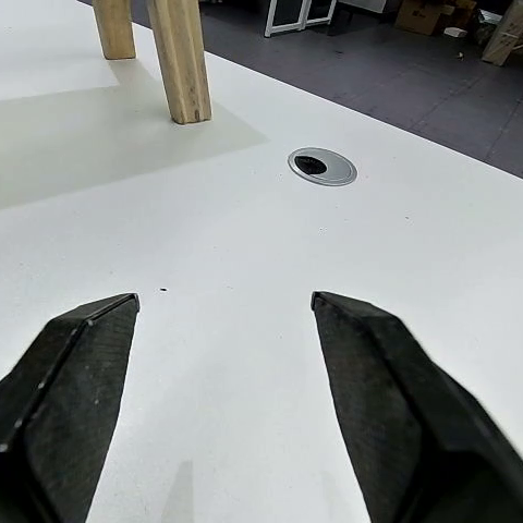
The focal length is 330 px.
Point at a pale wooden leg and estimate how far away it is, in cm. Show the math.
Position in the image: (177, 24)
Edges: (161, 62), (203, 57)
Size in pixels = √((203 - 161)² + (62 - 57)²) = 42 px
True size ≈ 4.1 cm
Distance from the camera = focal length × true size / size in pixels = 330 × 4.1 / 42 = 32.2 cm
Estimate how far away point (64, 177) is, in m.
0.26
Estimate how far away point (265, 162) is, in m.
0.31
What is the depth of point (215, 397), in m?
0.16
